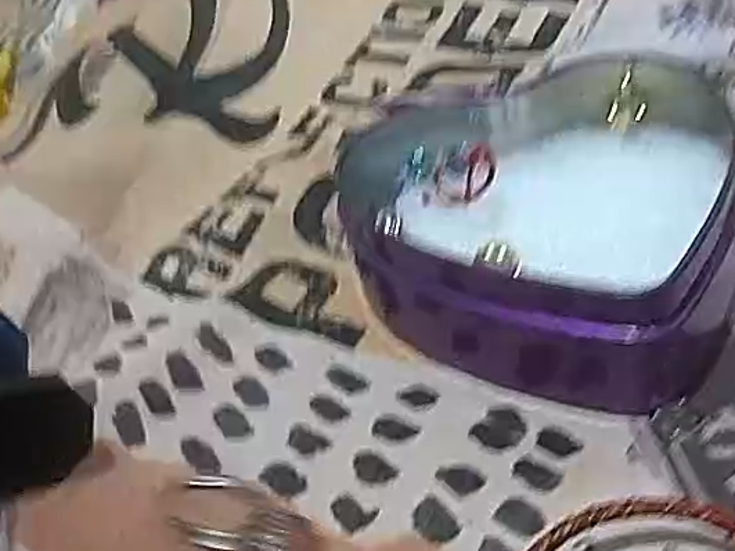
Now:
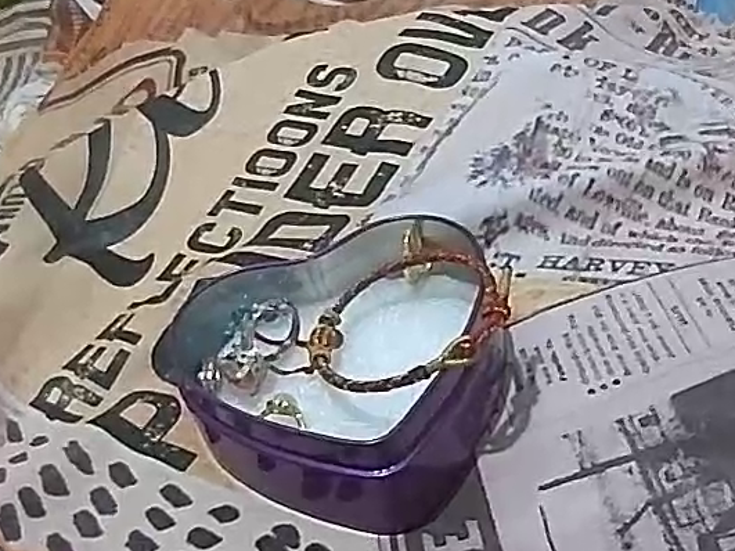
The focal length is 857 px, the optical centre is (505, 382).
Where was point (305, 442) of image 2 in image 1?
[543, 295]
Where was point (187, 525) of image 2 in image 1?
[369, 414]
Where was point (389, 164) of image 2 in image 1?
[557, 13]
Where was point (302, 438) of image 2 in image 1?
[538, 290]
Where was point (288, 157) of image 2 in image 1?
[433, 7]
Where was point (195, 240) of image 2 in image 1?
[331, 93]
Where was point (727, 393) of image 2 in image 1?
out of view
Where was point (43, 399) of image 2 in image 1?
[157, 272]
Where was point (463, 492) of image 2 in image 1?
[722, 365]
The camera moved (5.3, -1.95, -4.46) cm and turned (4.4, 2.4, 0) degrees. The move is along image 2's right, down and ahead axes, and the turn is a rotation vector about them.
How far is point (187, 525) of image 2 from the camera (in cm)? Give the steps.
Match in image 1: (369, 414)
Lens distortion: too large to triangulate
Depth ~ 23.3 cm
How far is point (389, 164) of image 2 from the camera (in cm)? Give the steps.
Match in image 1: (557, 13)
Lens distortion: too large to triangulate
Depth ~ 33.3 cm
